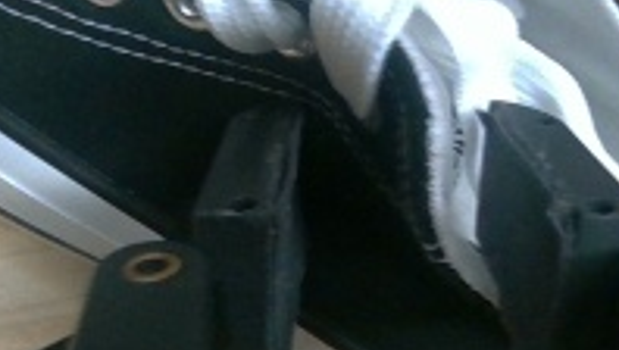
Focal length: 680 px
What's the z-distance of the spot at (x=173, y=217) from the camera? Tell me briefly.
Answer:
3.9 inches from the camera.
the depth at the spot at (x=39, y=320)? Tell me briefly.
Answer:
Roughly 5.0 inches from the viewpoint.
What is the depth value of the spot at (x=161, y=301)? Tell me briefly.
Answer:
Depth: 2.6 inches.
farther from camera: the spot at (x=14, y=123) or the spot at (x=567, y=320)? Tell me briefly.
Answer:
The spot at (x=14, y=123), I'd say.
